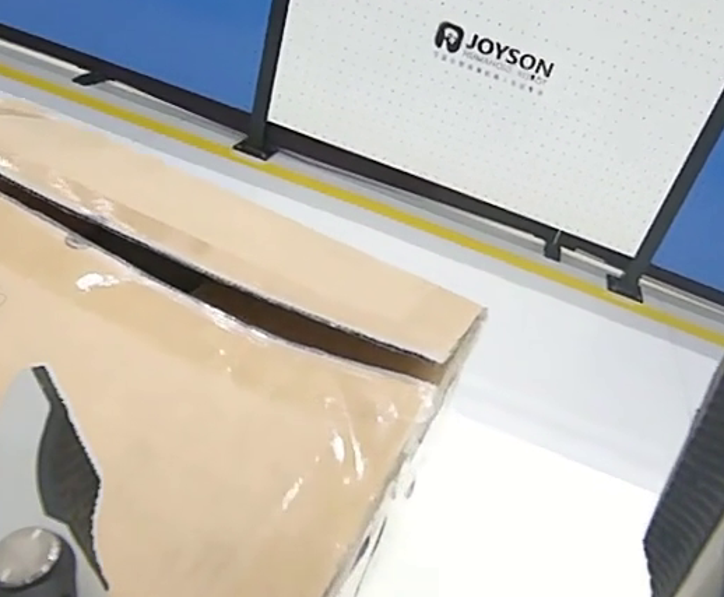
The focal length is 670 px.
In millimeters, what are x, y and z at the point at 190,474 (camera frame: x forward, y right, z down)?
(216, -54, 58)

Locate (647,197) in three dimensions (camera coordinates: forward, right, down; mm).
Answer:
(2282, 980, -311)

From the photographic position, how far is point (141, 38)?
2.509 m

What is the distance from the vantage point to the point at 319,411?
241mm

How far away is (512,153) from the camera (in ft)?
7.707

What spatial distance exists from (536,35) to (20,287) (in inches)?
84.90

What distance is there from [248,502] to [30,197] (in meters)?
0.176

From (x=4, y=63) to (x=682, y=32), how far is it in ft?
7.797

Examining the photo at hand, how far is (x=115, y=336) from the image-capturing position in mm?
250

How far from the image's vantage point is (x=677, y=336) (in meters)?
2.167

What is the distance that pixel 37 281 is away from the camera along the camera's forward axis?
0.861ft

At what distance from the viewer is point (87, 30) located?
2550mm

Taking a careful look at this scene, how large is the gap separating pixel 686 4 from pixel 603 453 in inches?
54.77

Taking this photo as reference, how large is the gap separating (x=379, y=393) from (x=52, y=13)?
278.7 centimetres

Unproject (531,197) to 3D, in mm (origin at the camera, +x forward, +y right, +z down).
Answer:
(2408, 597, -318)

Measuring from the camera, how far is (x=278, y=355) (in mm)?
255

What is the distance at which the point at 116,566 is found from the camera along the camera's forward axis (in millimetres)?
193
